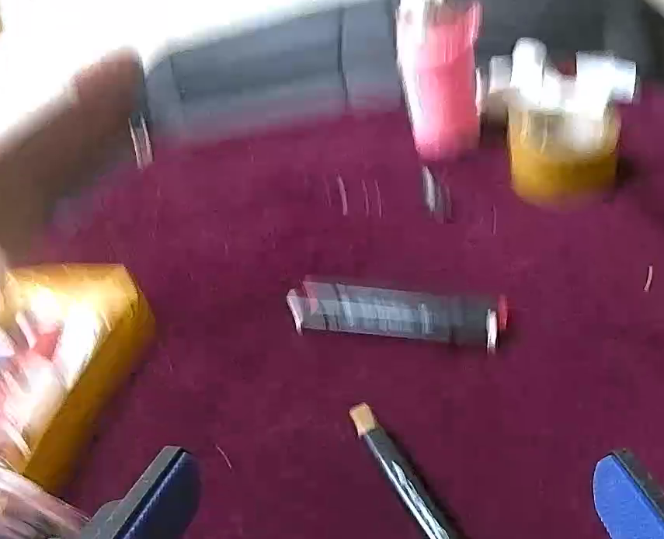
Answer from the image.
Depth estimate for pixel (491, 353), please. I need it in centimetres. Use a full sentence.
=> The estimated depth of pixel (491, 353) from the camera is 29.1 cm.
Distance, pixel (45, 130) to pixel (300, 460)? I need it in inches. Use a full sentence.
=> The distance of pixel (45, 130) from pixel (300, 460) is about 64.0 in.
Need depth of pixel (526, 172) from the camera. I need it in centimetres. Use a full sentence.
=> The estimated depth of pixel (526, 172) from the camera is 40.9 cm.
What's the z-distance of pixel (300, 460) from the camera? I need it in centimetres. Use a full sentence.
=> The range from the camera to pixel (300, 460) is 26.8 cm.
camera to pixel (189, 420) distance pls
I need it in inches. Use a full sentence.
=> Pixel (189, 420) appears at a camera distance of 12.5 in.
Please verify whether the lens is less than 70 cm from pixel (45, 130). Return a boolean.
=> false
